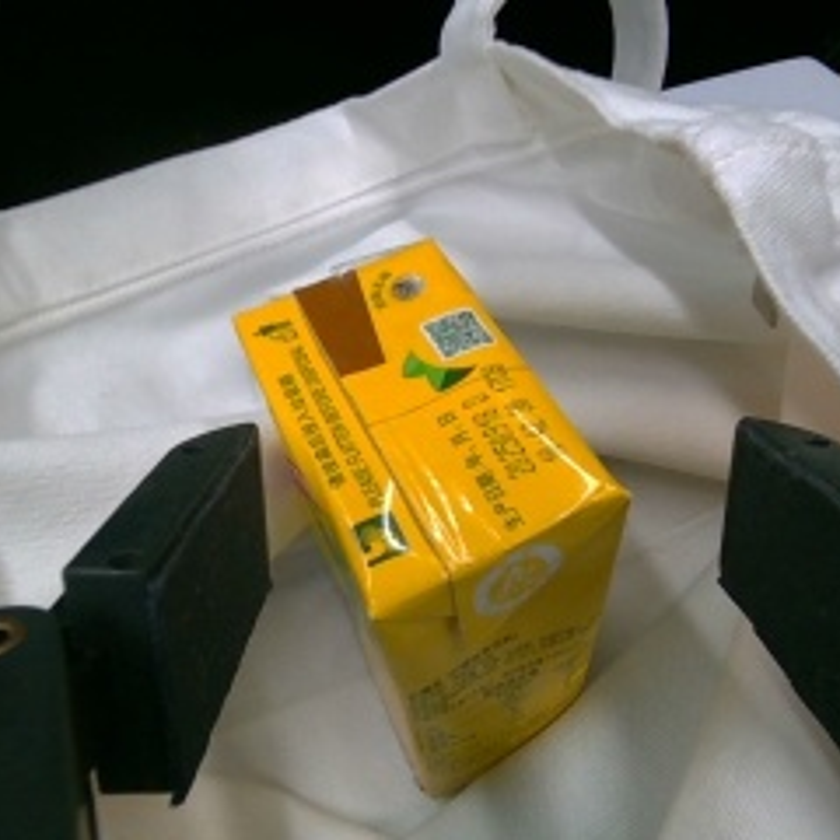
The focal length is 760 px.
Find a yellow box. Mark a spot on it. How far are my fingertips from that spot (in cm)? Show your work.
Where the fingertips would meet: at (492, 464), depth ≈ 11.2 cm
Yellow box: at (467, 498), depth ≈ 10.5 cm
Forward = object depth - fingertip depth = 10.5 - 11.2 = -0.7 cm
Right of the fingertips ≈ -0.4 cm
Down from the fingertips ≈ 0.4 cm
Total distance = √(forward² + right² + down²) = √((-0.7)² + (-0.4)² + 0.4²) = 0.9 cm
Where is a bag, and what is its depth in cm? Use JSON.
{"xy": [5, 355], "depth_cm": 18.4}
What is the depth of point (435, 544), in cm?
10.2
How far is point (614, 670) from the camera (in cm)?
16.9
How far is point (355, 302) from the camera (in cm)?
13.0
